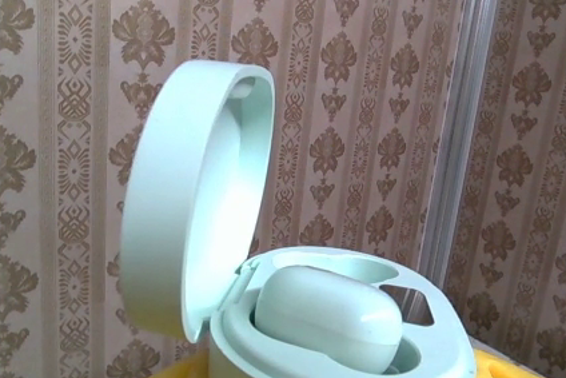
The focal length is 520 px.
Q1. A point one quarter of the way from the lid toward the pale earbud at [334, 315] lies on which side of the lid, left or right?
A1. Right

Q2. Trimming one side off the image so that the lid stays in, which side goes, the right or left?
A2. Right

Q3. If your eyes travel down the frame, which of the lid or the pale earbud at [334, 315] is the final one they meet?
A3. The pale earbud

